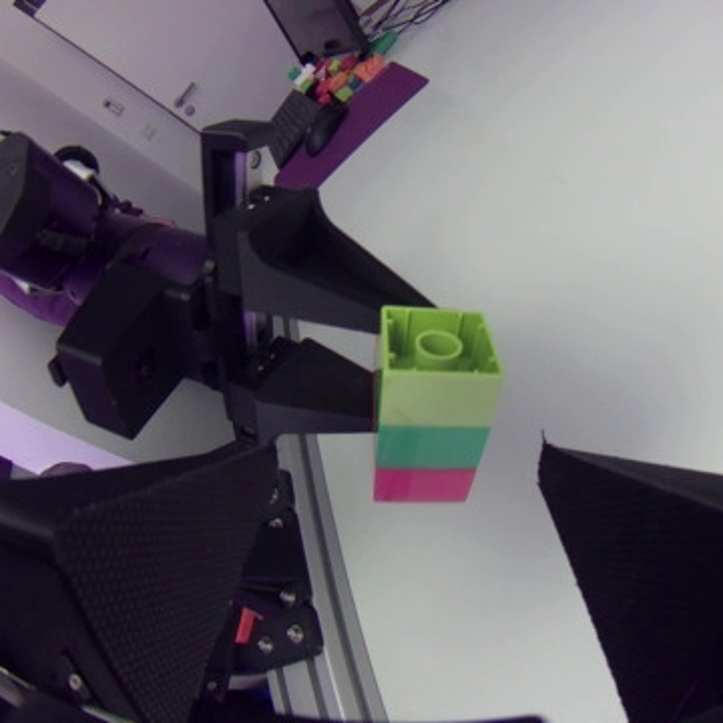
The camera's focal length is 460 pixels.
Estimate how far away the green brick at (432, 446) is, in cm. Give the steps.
Physical size ≈ 3.1 cm
Edge pixels: (378, 446), (485, 446)
Size in pixels = 485 - 378 = 107 px
Distance from the camera = focal length * physical size / size in pixels = 460 * 3.1 / 107 = 13.3 cm
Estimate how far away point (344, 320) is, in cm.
15.4
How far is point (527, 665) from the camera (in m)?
0.207
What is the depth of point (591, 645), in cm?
19.2
